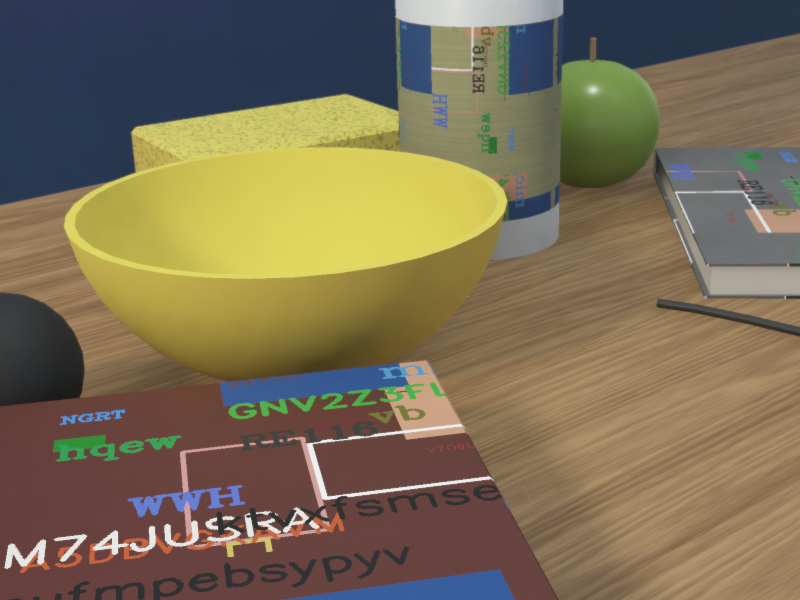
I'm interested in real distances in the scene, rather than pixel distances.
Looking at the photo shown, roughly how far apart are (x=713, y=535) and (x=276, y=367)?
12.6cm

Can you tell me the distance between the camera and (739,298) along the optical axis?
43.1 centimetres

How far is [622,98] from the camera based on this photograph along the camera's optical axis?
1.735ft

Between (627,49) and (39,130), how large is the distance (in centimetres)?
55.2

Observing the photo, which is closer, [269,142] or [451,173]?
[451,173]

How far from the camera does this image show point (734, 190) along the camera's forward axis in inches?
19.94

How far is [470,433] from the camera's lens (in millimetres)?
344

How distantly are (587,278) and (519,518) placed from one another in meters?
0.167

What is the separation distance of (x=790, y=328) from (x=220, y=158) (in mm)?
199

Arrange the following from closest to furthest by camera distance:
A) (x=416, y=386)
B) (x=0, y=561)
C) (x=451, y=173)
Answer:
(x=0, y=561) < (x=416, y=386) < (x=451, y=173)

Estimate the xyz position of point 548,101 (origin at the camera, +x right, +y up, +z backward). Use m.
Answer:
(0.055, 0.073, -0.465)

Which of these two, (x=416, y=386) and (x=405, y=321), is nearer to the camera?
(x=416, y=386)

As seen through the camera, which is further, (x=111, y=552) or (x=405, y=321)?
(x=405, y=321)

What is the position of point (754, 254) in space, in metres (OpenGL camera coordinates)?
(0.123, 0.016, -0.435)

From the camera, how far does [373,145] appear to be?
1.754 ft

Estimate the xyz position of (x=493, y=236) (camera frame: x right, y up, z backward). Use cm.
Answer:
(2.7, 1.8, -36.3)

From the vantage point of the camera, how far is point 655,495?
0.311 metres

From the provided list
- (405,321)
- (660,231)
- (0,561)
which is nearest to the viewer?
(0,561)

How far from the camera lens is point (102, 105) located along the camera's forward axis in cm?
81.2

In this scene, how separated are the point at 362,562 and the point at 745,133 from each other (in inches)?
18.20

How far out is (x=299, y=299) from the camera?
12.84 inches

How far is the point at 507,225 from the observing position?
0.471 m

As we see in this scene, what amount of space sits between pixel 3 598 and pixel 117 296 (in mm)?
125
